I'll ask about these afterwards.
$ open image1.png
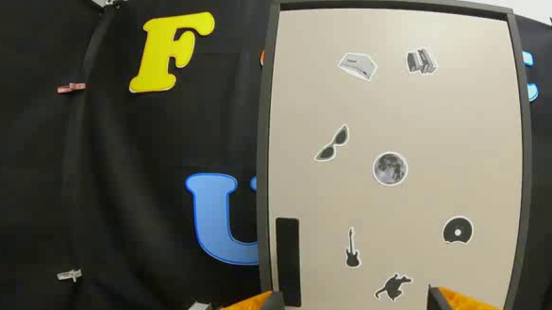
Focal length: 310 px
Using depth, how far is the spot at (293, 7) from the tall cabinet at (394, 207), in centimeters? 33.1 cm
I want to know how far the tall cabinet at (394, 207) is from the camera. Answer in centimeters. 33.9 cm
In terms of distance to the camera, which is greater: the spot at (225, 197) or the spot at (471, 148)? the spot at (225, 197)
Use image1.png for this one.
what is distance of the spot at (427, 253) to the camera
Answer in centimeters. 32.5 cm
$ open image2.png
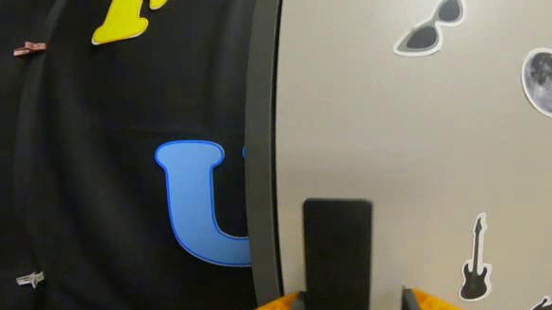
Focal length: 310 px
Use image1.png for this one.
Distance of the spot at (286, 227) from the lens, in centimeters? 36.9 cm
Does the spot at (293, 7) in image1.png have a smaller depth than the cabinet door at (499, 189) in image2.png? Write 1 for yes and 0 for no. 0
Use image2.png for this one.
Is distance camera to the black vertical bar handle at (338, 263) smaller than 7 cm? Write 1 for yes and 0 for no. 0
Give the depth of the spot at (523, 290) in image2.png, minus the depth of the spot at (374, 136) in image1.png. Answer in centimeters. -22.4 cm
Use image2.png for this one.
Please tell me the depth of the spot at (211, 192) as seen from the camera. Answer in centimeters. 61.0 cm
